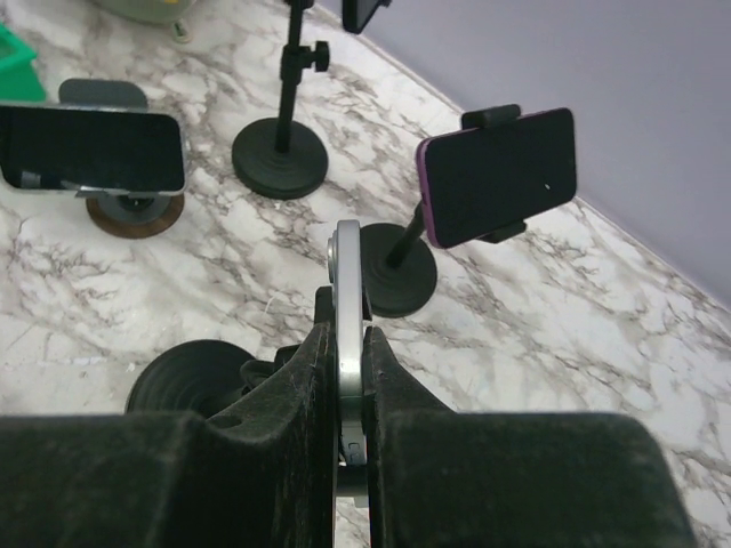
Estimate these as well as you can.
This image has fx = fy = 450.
more distant: the spot at 312,400 or the spot at 441,290: The spot at 441,290.
the spot at 287,321 camera distance: 45.3 cm.
the spot at 50,219 distance from the spot at 608,292: 64.1 cm.
the spot at 608,292 range from camera: 57.1 cm.
closer to viewer the spot at 673,458 vs the spot at 567,243: The spot at 673,458.
